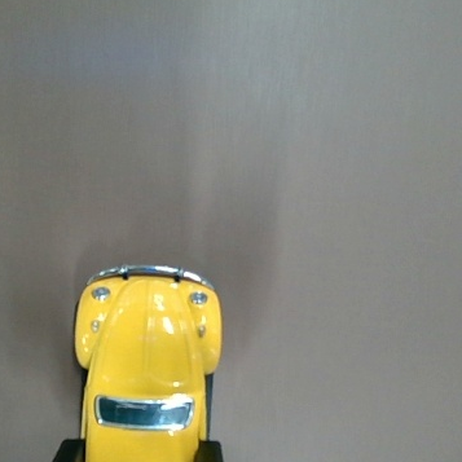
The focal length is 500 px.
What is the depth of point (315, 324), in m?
0.18
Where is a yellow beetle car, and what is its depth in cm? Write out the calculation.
Position in the image: (149, 321)
Edge pixels: (82, 421), (207, 421)
Apparent size = 207 - 82 = 125 px
True size: about 3.8 cm
Distance = focal length * true size / apparent size = 500 * 3.8 / 125 = 15.2 cm
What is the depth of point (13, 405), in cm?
17.7
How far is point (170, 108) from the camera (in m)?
0.16
